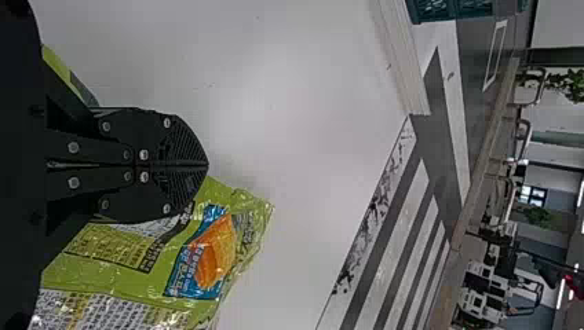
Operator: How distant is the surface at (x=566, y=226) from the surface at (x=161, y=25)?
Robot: Approx. 15.34 m.
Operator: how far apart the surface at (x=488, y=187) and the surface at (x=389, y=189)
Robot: Approx. 6.03 m.
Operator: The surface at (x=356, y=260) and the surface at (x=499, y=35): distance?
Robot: Approx. 5.23 m.
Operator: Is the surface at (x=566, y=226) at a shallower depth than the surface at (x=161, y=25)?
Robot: No.
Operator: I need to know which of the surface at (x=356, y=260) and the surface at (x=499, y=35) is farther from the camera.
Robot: The surface at (x=499, y=35).
